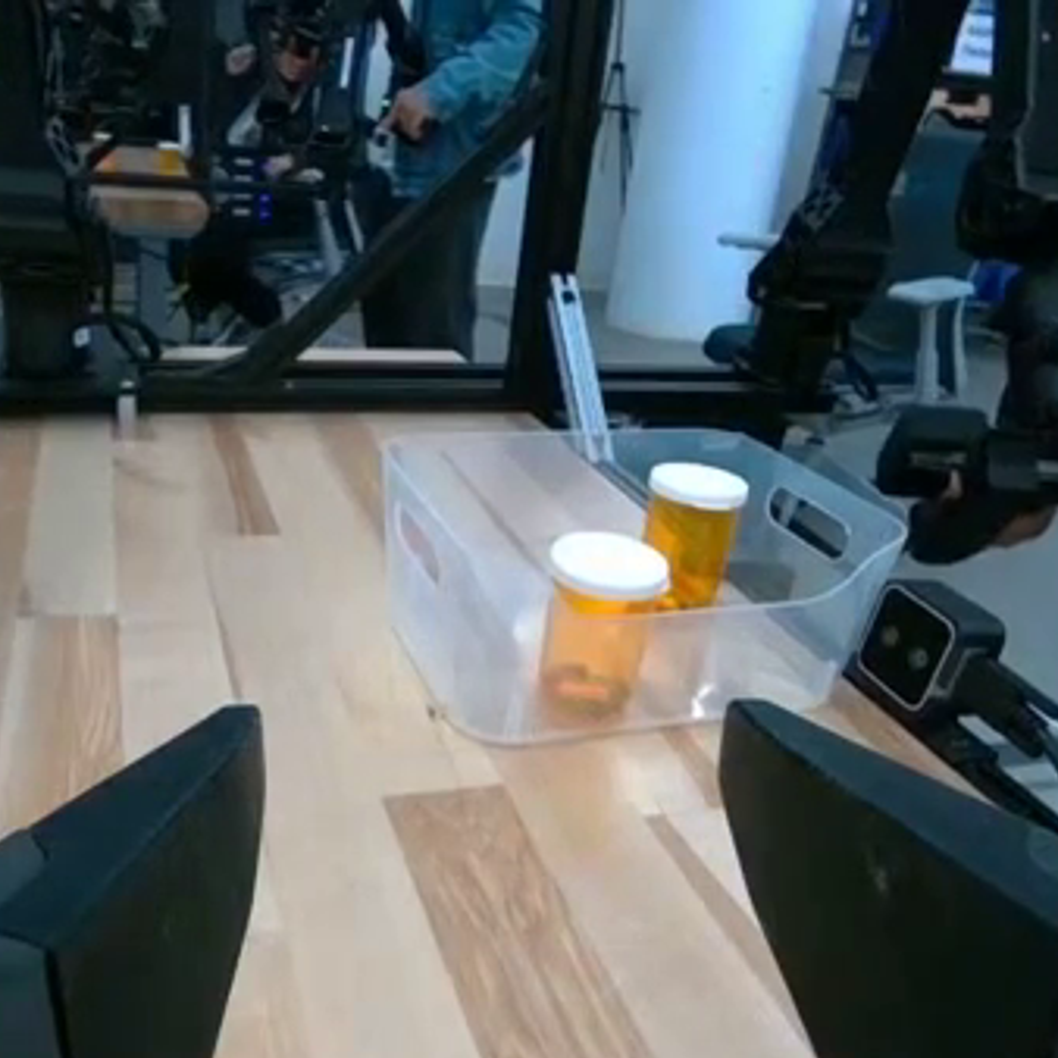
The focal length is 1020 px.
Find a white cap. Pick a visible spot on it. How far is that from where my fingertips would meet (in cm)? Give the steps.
Where the fingertips would meet: pixel (505, 751), depth ≈ 11.0 cm
White cap: pixel (608, 564), depth ≈ 39.3 cm
Forward = object depth - fingertip depth = 39.3 - 11.0 = 28.3 cm
Right of the fingertips ≈ 6.6 cm
Down from the fingertips ≈ -2.2 cm
Straight-line distance = √(forward² + right² + down²) = √(28.3² + 6.6² + (-2.2)²) = 29.1 cm
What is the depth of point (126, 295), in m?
0.771
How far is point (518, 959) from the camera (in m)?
0.304
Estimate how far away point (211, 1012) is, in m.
0.088
